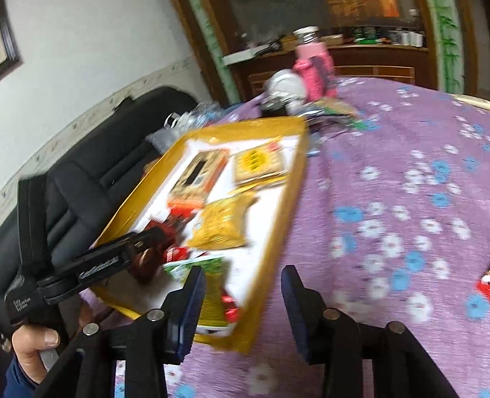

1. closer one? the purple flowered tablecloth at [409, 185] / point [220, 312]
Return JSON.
{"result": "point [220, 312]"}
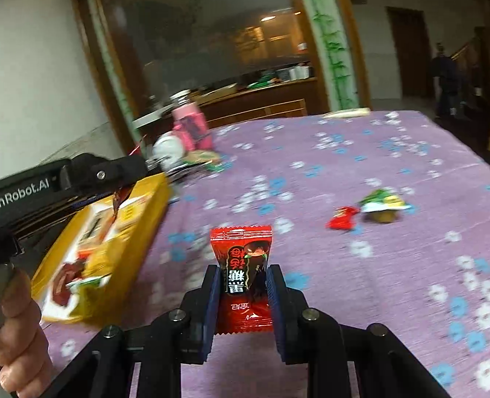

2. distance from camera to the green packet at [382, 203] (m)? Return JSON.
{"result_m": 0.216}
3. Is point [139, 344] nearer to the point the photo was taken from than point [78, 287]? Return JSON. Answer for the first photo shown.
{"result": true}
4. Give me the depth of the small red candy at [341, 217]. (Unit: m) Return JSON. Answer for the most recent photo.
{"result_m": 0.242}
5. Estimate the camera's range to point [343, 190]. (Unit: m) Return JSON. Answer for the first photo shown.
{"result_m": 0.247}
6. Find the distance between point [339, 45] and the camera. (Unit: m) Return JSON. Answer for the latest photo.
{"result_m": 1.025}
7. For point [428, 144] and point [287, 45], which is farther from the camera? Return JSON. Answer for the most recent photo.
{"result": "point [287, 45]"}
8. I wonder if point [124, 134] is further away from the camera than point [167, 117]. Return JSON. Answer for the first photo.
{"result": false}
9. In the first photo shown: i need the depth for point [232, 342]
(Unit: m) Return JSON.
{"result_m": 0.125}
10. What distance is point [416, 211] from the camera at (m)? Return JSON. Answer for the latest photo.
{"result_m": 0.226}
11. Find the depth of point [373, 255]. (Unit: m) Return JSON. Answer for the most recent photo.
{"result_m": 0.198}
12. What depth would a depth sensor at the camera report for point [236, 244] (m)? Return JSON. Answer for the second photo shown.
{"result_m": 0.130}
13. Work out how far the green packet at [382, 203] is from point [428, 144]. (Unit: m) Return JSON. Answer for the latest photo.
{"result_m": 0.285}
